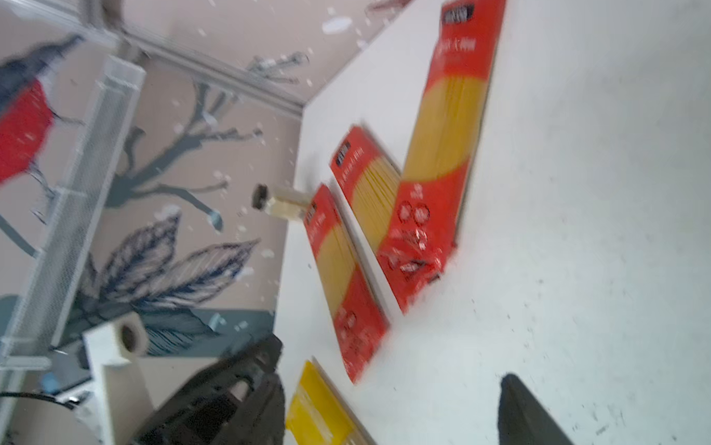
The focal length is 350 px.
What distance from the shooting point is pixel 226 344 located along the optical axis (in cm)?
75.1

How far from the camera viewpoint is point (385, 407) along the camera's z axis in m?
0.41

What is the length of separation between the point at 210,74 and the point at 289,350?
565 millimetres

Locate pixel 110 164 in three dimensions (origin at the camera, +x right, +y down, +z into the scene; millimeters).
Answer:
(-398, -93, 616)

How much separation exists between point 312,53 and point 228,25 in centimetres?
16.2

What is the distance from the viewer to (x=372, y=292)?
0.47 meters

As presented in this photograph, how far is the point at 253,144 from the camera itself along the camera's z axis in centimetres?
83.0

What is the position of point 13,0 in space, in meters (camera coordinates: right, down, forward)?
(-0.578, -0.357, 0.633)

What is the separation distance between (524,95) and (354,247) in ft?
1.00

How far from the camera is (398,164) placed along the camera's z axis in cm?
47.2

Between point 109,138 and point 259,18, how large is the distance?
32.3cm

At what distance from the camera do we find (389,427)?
39.8cm

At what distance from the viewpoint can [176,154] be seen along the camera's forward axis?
748 millimetres

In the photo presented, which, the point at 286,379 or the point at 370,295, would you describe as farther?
the point at 286,379

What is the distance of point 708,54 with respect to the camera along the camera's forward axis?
0.20m

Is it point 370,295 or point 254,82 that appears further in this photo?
point 254,82

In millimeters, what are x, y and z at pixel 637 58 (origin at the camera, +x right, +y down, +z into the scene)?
(211, -114, 231)

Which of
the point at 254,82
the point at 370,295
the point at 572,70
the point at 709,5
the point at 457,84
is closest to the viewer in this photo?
the point at 709,5

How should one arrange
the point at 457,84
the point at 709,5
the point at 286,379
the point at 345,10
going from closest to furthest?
the point at 709,5 → the point at 457,84 → the point at 345,10 → the point at 286,379

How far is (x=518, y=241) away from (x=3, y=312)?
741 mm

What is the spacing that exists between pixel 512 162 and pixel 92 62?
77.6 centimetres

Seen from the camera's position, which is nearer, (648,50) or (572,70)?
(648,50)

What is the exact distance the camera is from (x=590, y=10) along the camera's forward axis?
0.878 feet
